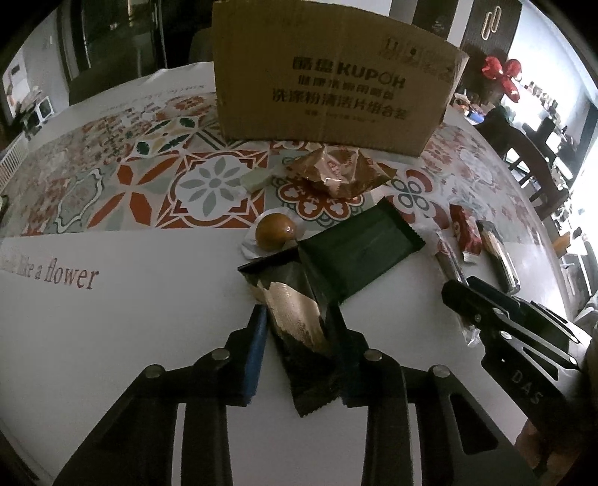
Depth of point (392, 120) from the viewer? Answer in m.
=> 0.188 m.
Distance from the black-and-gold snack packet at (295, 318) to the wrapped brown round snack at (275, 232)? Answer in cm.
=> 5.7 cm.
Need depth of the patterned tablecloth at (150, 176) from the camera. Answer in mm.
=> 184 mm.
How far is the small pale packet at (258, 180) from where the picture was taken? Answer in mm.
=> 174 mm.
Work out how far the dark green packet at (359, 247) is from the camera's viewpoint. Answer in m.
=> 0.150 m.
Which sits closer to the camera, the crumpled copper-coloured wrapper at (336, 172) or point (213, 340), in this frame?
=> Point (213, 340).
